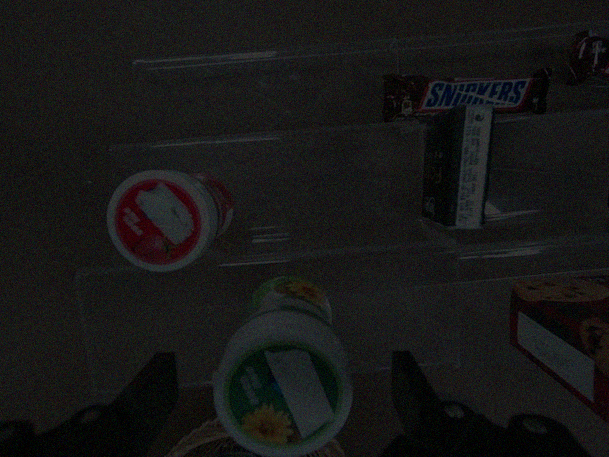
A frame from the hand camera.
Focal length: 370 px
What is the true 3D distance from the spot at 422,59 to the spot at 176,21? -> 23.2 cm
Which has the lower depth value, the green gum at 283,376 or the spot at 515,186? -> the green gum at 283,376
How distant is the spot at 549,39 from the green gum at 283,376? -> 39.3 cm
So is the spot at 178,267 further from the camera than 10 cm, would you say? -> yep
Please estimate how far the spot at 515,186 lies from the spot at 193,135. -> 31.6 cm
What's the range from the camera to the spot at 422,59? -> 34.5 cm
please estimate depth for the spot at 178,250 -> 19.5 cm
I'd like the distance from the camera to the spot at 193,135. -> 35.0 cm
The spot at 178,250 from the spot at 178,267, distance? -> 0.9 cm
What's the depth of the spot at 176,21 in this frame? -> 33.6 cm
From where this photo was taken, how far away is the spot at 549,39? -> 34.5 cm
